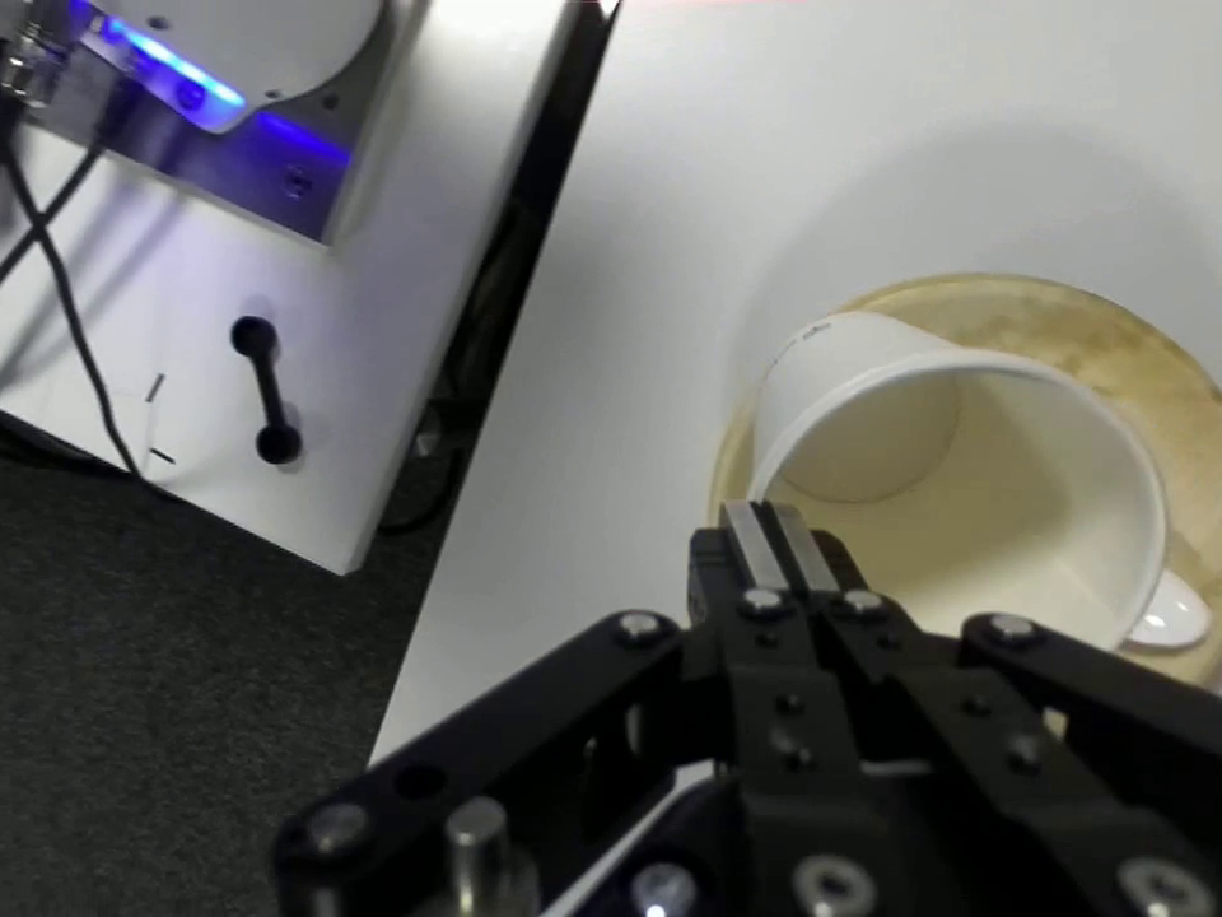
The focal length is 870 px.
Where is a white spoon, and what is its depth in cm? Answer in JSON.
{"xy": [1171, 628], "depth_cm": 40.8}
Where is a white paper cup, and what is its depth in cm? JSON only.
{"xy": [940, 450], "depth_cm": 25.4}
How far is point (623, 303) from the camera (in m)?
0.493
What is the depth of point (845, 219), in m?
0.468
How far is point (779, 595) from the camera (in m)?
0.129
